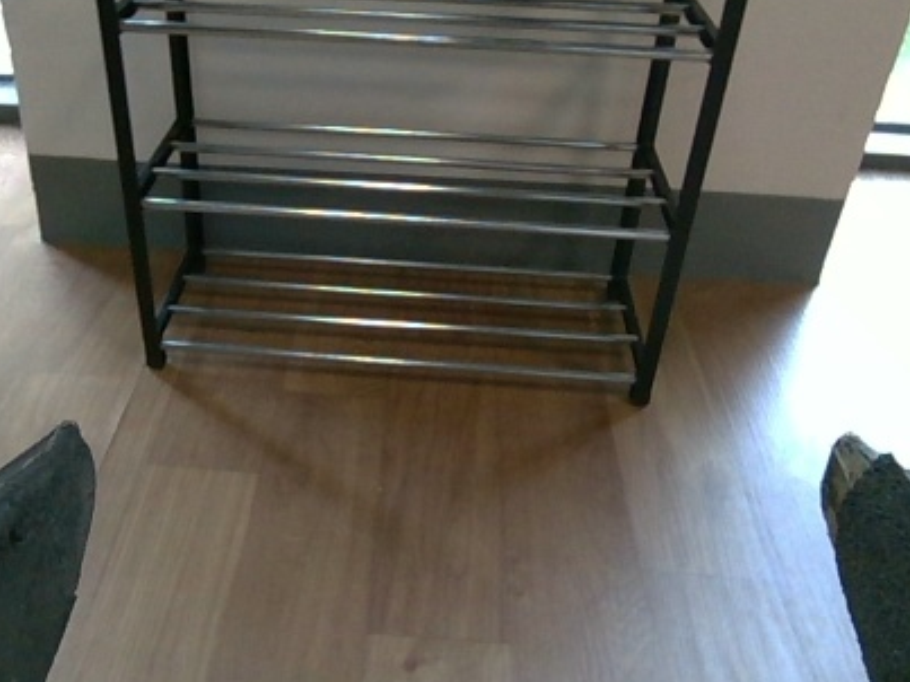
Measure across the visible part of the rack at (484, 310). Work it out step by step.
Actual span ≈ 51.0 cm
Edge pixels: (105, 58), (732, 58)
Span in the image = 732 − 105 = 627 px
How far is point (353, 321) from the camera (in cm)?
98.3
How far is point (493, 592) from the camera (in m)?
0.705
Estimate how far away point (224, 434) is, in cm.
85.6
